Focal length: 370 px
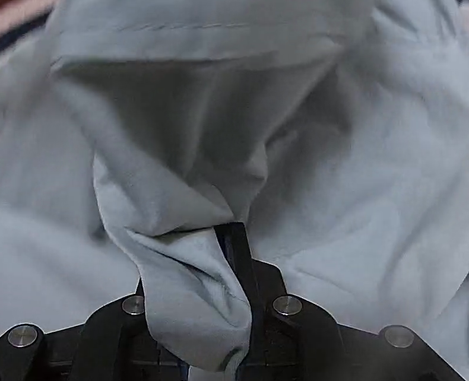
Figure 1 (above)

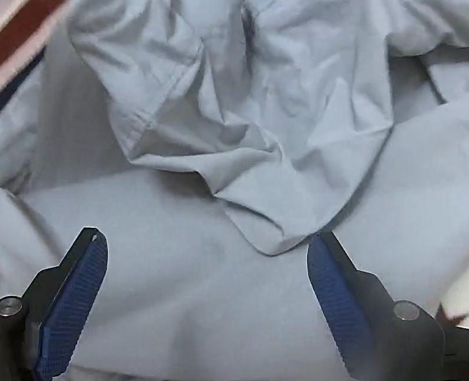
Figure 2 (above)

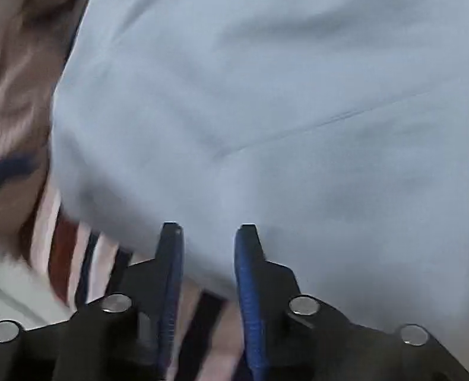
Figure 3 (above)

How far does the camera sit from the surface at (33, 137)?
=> Roughly 57.5 cm
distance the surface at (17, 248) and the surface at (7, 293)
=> Roughly 159.8 cm
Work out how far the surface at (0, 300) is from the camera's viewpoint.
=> Roughly 188.5 cm
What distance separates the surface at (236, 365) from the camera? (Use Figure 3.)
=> Roughly 29.1 cm
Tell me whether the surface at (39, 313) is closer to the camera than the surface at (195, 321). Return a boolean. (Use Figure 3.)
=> False
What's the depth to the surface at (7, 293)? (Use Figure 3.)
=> Roughly 182.4 cm
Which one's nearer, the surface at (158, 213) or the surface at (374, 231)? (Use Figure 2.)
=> The surface at (374, 231)
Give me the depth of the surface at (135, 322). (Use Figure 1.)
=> Roughly 7.6 cm
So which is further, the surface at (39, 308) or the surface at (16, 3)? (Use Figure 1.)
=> The surface at (16, 3)
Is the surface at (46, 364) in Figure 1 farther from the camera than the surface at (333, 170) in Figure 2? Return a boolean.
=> False
